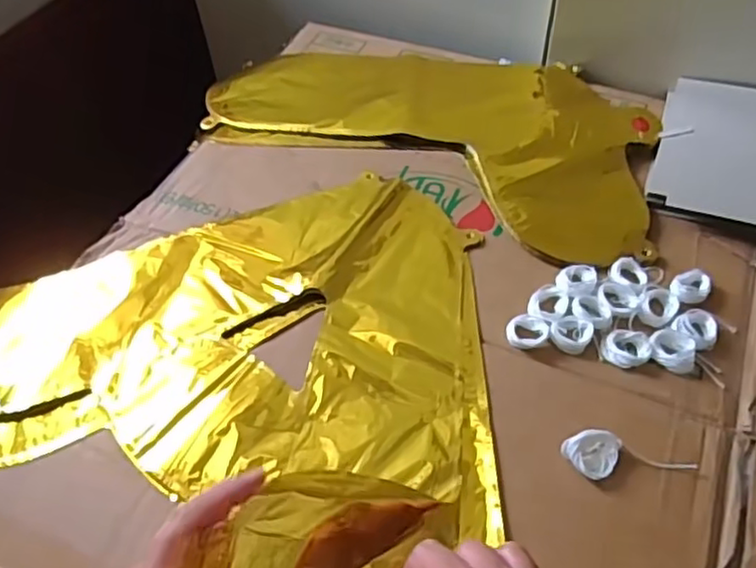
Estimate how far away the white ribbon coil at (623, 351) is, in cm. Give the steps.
Opposite edges: (601, 349), (651, 349)
True size ≈ 3.4 cm
Size in pixels = 651 - 601 = 50 px
Focal length ≈ 680 px
Depth = focal length × true size / size in pixels = 680 × 3.4 / 50 = 46.2 cm
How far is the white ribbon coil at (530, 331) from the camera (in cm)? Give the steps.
Opposite edges: (505, 331), (549, 331)
True size ≈ 3.0 cm
Size in pixels = 549 - 505 = 44 px
Depth = focal length × true size / size in pixels = 680 × 3.0 / 44 = 46.4 cm
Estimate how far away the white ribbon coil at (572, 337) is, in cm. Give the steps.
Opposite edges: (549, 335), (593, 335)
True size ≈ 3.0 cm
Size in pixels = 593 - 549 = 44 px
Depth = focal length × true size / size in pixels = 680 × 3.0 / 44 = 46.4 cm
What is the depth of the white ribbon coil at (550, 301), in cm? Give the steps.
Opposite edges: (527, 303), (569, 303)
True size ≈ 2.9 cm
Size in pixels = 569 - 527 = 42 px
Depth = focal length × true size / size in pixels = 680 × 2.9 / 42 = 47.0 cm
